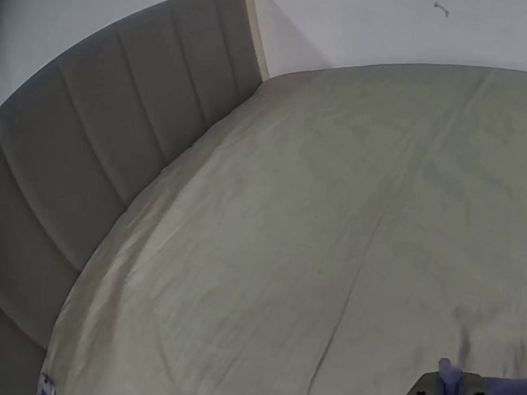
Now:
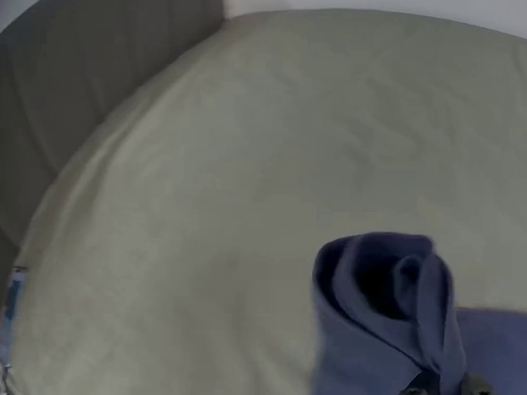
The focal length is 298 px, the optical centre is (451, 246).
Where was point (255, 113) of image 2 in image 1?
[285, 228]
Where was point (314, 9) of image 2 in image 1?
[356, 65]
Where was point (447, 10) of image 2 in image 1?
[506, 58]
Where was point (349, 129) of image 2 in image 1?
[415, 260]
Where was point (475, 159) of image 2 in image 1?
out of view
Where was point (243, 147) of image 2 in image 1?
[270, 290]
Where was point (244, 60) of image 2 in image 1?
[275, 138]
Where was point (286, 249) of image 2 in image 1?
out of view
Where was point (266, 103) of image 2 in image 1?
[299, 210]
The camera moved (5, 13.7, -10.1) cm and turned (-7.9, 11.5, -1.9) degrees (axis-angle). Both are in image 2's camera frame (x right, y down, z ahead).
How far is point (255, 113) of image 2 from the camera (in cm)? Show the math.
In image 1: (285, 228)
Lens distortion: too large to triangulate
Estimated depth ~ 36.7 cm
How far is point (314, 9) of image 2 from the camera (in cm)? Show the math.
In image 1: (356, 65)
Lens distortion: too large to triangulate
Estimated depth ~ 73.7 cm
